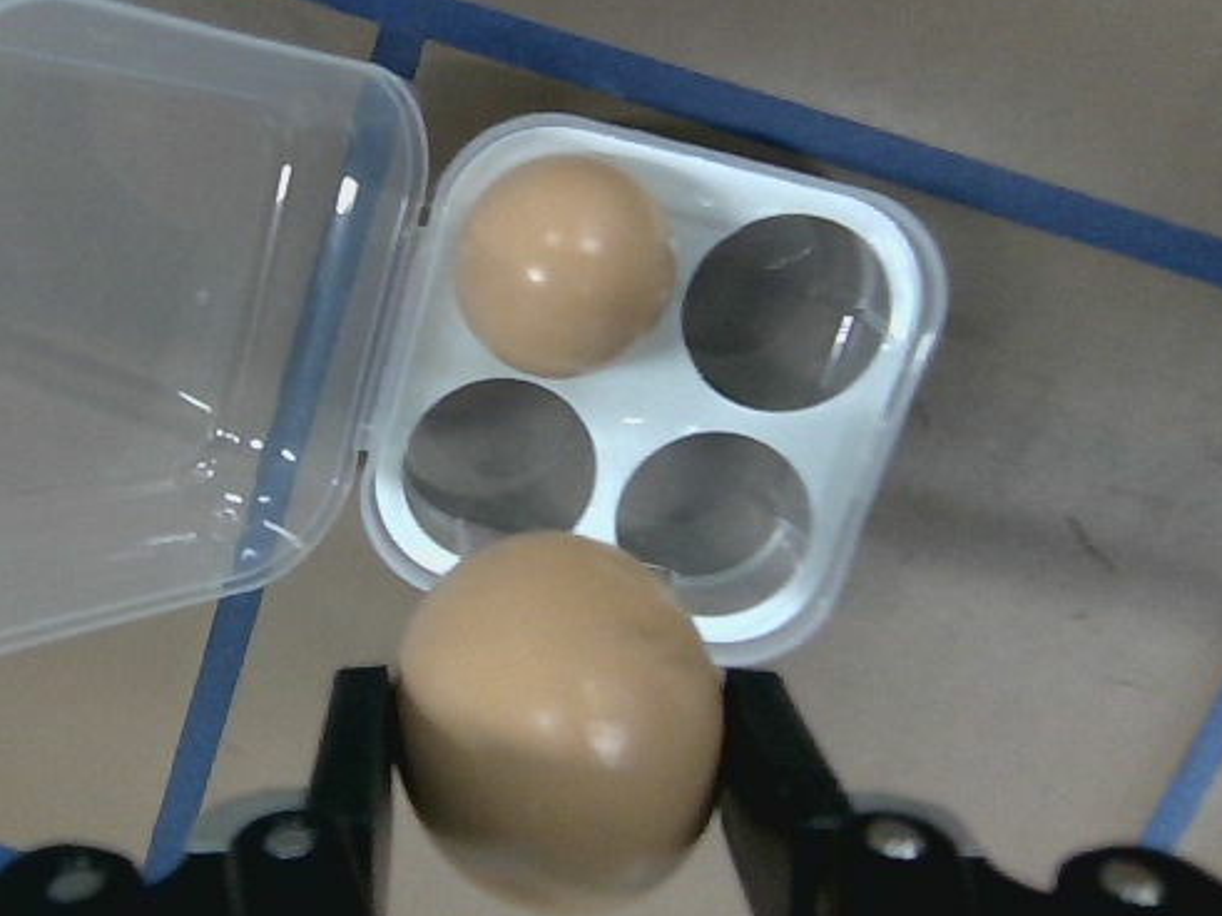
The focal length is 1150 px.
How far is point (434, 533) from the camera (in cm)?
24.9
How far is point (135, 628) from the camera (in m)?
0.288
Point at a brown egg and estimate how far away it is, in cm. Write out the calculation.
Location: (563, 720)
Endpoints: (559, 533), (559, 914)
Apparent size = 914 - 533 = 381 px
Physical size: about 4.7 cm
Depth = focal length * physical size / apparent size = 1150 * 4.7 / 381 = 14.2 cm
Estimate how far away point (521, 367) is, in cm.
21.9
